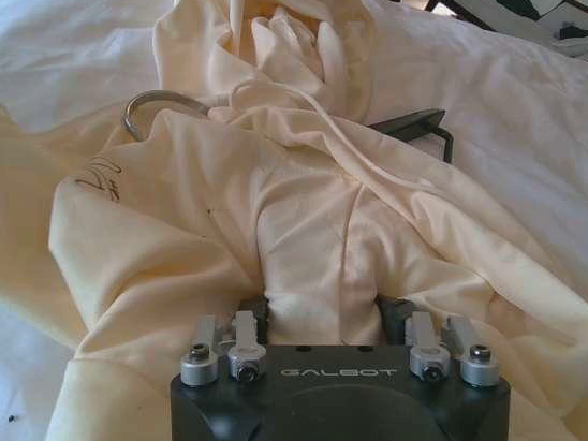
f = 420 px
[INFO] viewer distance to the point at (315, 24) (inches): 16.0
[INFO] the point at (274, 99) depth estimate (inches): 11.8
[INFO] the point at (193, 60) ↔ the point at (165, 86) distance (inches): 1.5
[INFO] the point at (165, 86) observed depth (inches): 12.7
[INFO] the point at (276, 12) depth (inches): 15.4
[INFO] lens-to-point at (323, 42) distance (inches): 14.9
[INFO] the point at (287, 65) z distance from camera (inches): 13.1
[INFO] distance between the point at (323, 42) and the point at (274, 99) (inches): 4.6
